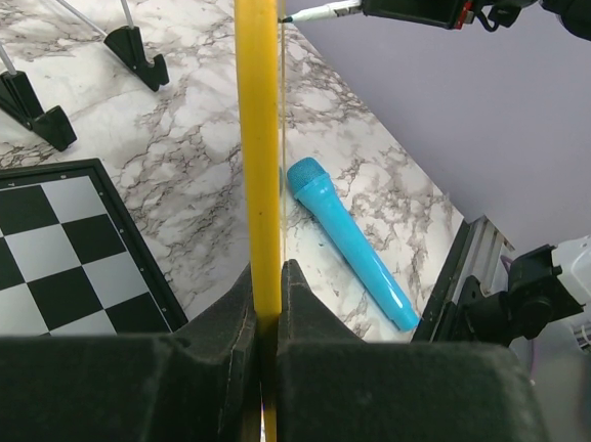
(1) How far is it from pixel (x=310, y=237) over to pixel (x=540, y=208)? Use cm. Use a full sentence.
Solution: Pixel (x=310, y=237) and pixel (x=540, y=208) sit about 51.6 cm from each other.
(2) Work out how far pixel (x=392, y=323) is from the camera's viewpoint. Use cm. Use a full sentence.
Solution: The depth of pixel (x=392, y=323) is 47.9 cm.
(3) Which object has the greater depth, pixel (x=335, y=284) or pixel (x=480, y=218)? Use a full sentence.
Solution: Of the two, pixel (x=335, y=284) and pixel (x=480, y=218), the farther is pixel (x=480, y=218).
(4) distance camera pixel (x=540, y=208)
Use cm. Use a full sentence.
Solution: The estimated depth of pixel (x=540, y=208) from the camera is 74.3 cm.
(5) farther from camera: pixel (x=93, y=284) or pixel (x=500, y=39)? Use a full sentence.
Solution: Between pixel (x=93, y=284) and pixel (x=500, y=39), the more distant from the lens is pixel (x=500, y=39).
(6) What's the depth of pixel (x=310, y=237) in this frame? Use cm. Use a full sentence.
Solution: The picture puts pixel (x=310, y=237) at a depth of 47.3 cm.
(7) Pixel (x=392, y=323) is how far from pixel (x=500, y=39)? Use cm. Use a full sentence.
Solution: The segment joining pixel (x=500, y=39) and pixel (x=392, y=323) has a length of 51.1 cm.
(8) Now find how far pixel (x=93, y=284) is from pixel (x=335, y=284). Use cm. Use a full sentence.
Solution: The real-world distance between pixel (x=335, y=284) and pixel (x=93, y=284) is approximately 25.8 cm.
